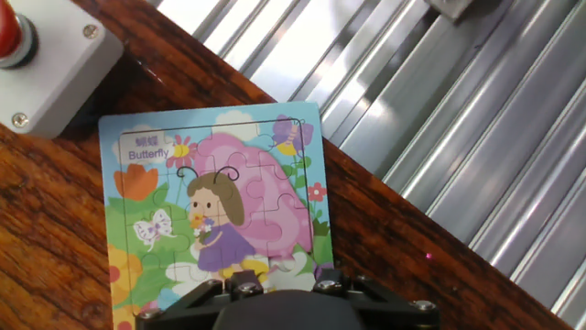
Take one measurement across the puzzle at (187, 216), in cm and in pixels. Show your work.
True size: about 14.7 cm
Edges: (106, 223), (327, 205)
Size in pixels = sqrt((327 - 106)^2 + (223 - 205)^2) = 222 px
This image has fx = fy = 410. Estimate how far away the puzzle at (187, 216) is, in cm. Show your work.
Depth = focal length * true size / size in pixels = 410 * 14.7 / 222 = 27.1 cm
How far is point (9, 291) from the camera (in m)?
0.270
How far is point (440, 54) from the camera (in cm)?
30.3
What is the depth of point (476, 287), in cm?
29.4
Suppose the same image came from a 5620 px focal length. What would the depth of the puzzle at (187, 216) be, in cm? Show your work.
Depth = focal length * true size / size in pixels = 5620 * 14.7 / 222 = 372.1 cm
